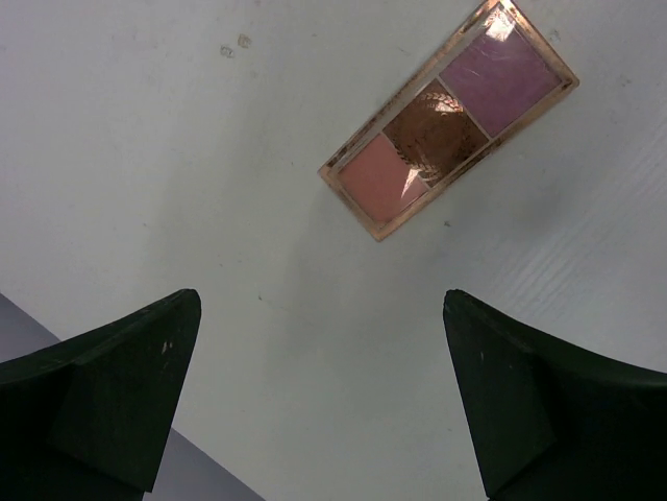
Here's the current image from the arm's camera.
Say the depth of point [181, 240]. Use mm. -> 260 mm.
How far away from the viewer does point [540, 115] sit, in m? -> 0.16 m.
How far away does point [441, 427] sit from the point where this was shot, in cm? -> 24 cm.
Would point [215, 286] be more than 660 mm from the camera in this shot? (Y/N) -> N.
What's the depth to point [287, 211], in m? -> 0.22 m.
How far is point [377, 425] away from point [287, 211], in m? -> 0.15 m.
